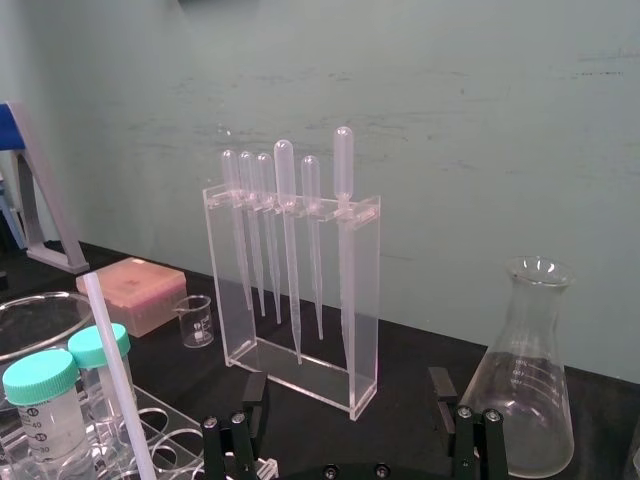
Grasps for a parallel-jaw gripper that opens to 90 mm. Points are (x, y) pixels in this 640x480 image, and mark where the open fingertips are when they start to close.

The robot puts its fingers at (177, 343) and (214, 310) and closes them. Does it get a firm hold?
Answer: Yes

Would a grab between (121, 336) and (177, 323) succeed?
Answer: No

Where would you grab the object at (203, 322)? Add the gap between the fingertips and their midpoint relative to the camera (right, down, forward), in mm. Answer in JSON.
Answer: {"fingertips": [[170, 332], [223, 319]], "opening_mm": 61, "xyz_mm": [-148, 92, 458]}

